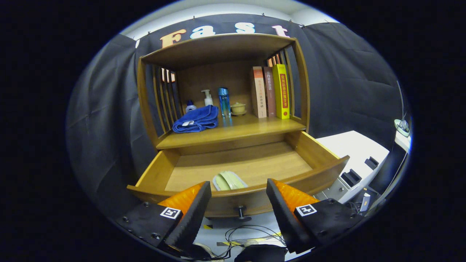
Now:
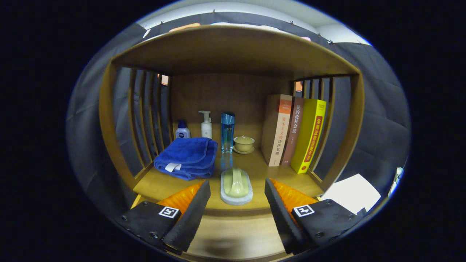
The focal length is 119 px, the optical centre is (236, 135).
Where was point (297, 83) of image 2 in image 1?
[269, 60]
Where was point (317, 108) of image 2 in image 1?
[278, 69]
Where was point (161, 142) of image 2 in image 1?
[175, 117]
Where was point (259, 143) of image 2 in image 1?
[250, 107]
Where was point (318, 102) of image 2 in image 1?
[278, 65]
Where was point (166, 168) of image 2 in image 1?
[183, 124]
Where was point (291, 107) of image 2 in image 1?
[262, 73]
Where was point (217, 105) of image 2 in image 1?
[214, 86]
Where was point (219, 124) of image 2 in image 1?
[217, 98]
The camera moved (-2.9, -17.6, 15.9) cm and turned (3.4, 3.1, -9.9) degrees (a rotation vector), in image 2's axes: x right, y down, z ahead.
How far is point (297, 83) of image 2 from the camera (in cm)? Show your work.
Same point in image 1: (269, 60)
Lens distortion: too large to triangulate
Estimated depth ≈ 45.4 cm
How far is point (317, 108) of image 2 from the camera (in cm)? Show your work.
Same point in image 1: (278, 69)
Lens distortion: too large to triangulate
Estimated depth ≈ 28.8 cm
